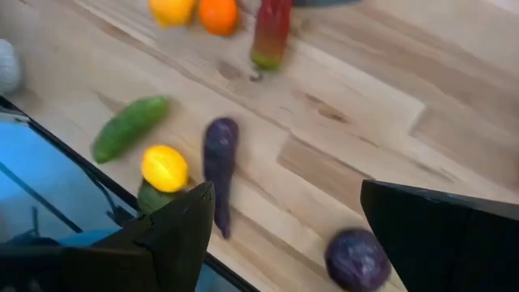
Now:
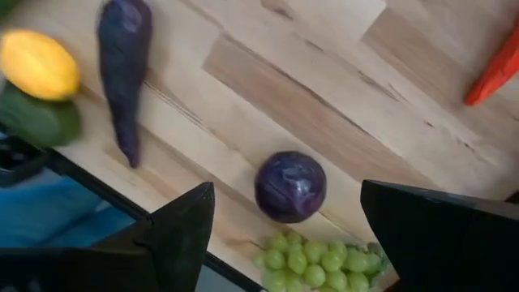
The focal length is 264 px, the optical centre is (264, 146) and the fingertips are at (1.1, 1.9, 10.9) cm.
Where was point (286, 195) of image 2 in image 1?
[353, 272]
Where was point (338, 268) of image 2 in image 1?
out of view
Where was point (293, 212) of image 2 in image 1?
[361, 287]
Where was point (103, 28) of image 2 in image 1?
[206, 143]
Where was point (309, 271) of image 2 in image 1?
out of view
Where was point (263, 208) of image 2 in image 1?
[335, 280]
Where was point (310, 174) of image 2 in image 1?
[373, 252]
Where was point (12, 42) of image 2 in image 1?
[152, 157]
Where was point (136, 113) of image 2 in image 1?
[228, 198]
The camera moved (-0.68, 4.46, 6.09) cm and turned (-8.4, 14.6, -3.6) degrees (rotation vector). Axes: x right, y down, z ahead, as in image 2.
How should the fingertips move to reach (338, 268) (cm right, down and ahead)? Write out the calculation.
In image 1: out of view, so can't triangulate
Estimated depth ≈ 24.6 cm
Right of the camera = (x - centre x) · depth / focal length = (338 - 264) · 24.6 / 264 = 6.9 cm
Down from the camera = (y - centre y) · depth / focal length = (268 - 146) · 24.6 / 264 = 11.4 cm
From the fingertips = (right, down, depth) - fingertips = (6.9, 11.4, 24.6) - (1.1, 1.9, 10.9) = (5.8, 9.5, 13.7) cm
Between the fingers? no
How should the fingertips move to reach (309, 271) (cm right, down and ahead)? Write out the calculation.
In image 1: out of view, so can't triangulate
Estimated depth ≈ 24.5 cm
Right of the camera = (x - centre x) · depth / focal length = (309 - 264) · 24.5 / 264 = 4.2 cm
Down from the camera = (y - centre y) · depth / focal length = (271 - 146) · 24.5 / 264 = 11.6 cm
From the fingertips = (right, down, depth) - fingertips = (4.2, 11.6, 24.5) - (1.1, 1.9, 10.9) = (3.1, 9.7, 13.6) cm
Between the fingers? no
